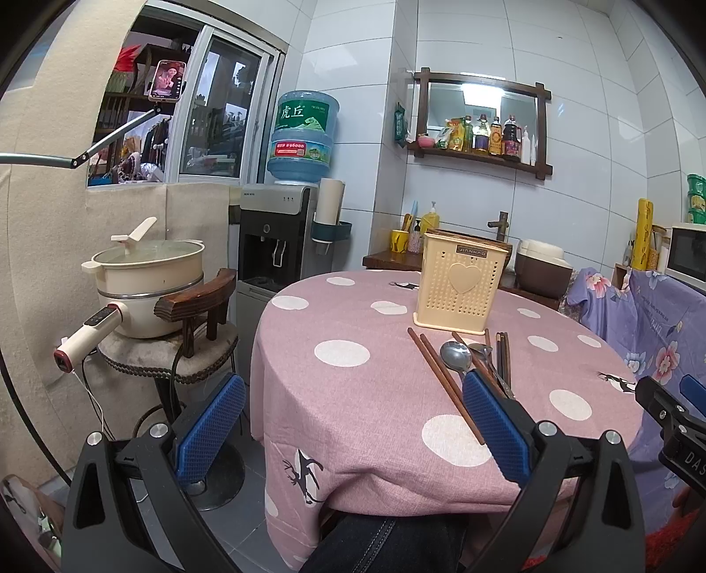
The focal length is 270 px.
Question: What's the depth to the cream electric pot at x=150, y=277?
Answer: 15.9 in

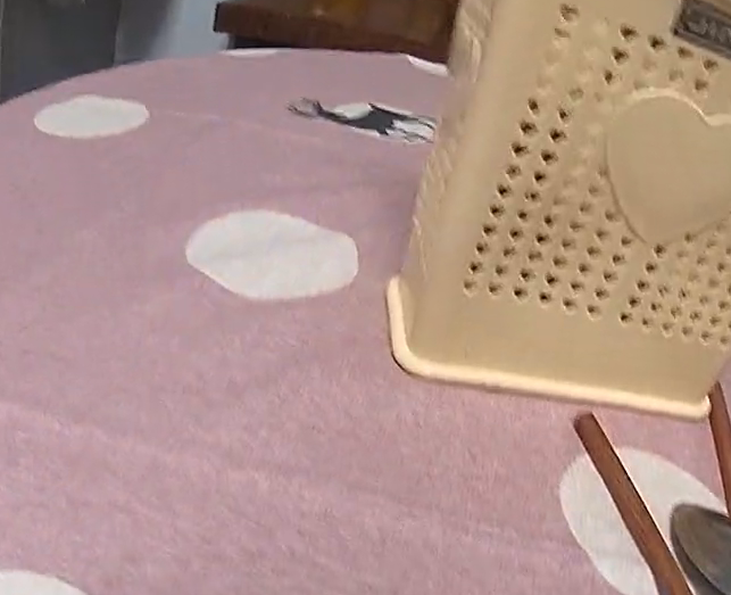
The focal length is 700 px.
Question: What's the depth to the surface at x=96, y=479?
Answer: 7.0 in

